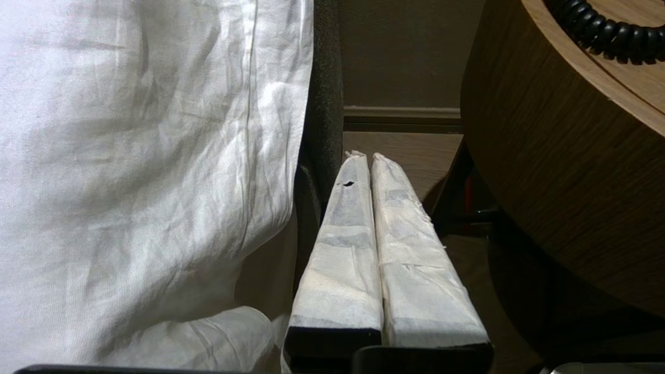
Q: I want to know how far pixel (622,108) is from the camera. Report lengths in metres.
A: 0.191 m
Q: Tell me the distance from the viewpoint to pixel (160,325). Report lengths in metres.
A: 0.167 m
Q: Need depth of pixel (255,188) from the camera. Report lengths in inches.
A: 8.4 in
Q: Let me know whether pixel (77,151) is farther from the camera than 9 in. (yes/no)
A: no
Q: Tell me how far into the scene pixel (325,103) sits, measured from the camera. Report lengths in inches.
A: 18.1 in
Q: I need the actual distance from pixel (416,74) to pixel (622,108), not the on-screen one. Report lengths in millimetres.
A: 628 mm
